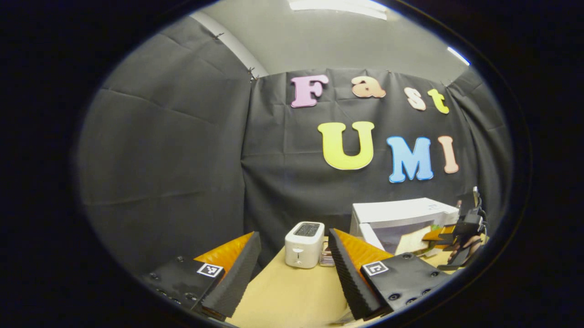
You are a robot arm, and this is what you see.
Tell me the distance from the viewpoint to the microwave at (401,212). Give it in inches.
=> I'd say 16.1 inches.
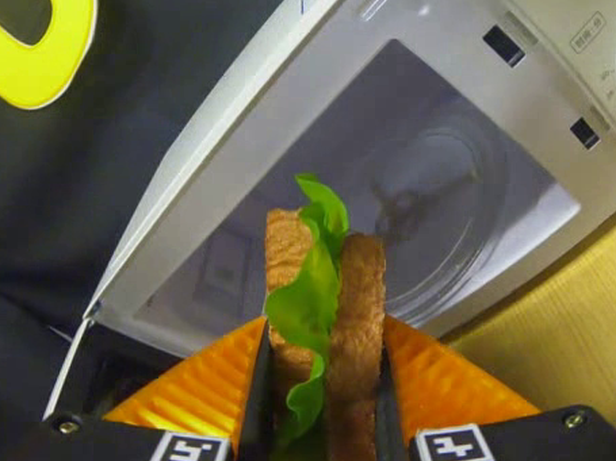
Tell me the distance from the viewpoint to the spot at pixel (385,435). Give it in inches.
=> I'd say 3.5 inches.
